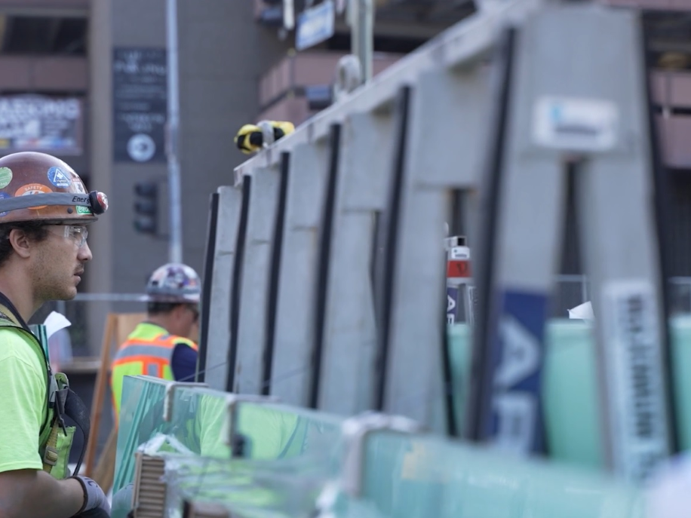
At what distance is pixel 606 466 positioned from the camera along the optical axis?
1.32 meters

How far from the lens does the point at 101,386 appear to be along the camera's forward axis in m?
9.78

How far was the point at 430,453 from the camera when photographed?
58.0 inches

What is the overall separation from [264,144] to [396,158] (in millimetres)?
1115

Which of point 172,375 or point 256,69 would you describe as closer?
point 172,375

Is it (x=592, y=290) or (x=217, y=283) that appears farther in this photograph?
(x=217, y=283)

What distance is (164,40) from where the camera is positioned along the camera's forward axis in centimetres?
2650

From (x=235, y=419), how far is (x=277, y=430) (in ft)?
0.65

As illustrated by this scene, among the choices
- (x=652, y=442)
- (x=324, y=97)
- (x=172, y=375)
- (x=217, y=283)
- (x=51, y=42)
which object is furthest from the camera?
(x=51, y=42)

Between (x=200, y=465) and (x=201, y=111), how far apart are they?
81.9 feet

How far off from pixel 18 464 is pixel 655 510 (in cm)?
194

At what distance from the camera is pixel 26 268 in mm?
3210

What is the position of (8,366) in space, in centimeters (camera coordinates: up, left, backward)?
(-27, 84, -281)

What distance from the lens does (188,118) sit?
2657 centimetres

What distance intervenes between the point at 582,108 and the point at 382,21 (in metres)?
25.0

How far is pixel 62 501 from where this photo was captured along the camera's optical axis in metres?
2.92

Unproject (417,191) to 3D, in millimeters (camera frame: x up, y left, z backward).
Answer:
(94, -101, -1575)

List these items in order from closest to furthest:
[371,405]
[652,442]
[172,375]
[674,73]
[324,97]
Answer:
[652,442], [371,405], [172,375], [324,97], [674,73]

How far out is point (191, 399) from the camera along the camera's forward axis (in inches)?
98.7

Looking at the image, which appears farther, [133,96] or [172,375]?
[133,96]

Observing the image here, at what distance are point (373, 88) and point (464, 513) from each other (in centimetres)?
68

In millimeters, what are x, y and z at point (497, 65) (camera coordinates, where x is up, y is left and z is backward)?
(232, -182, -1347)

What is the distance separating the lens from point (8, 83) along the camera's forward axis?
2797cm
